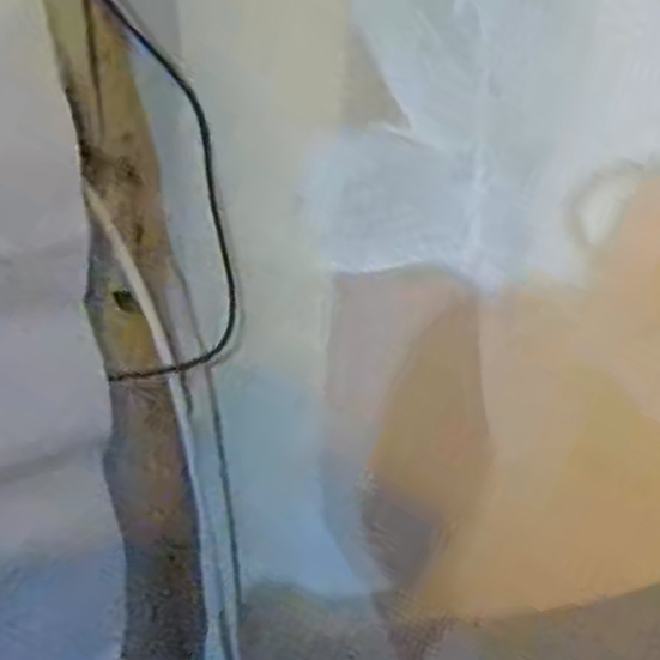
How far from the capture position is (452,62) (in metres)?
0.312

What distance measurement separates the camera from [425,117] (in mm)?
326

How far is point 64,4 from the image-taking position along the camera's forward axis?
1.298 ft

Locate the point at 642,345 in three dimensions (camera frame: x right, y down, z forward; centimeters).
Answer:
(11.6, 0.6, 29.6)

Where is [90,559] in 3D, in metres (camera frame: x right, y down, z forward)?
(-0.115, 0.116, 0.433)

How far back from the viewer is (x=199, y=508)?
0.498 m

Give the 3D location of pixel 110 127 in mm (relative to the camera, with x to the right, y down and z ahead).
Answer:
(-102, -96, 442)

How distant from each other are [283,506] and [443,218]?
8.39 inches

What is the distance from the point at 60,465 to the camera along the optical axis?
0.409 m

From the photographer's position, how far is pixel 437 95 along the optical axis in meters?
0.319

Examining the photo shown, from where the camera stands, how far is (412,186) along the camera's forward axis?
0.343m

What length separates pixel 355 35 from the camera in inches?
13.34

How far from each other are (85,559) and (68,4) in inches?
10.09

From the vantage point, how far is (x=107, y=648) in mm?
460
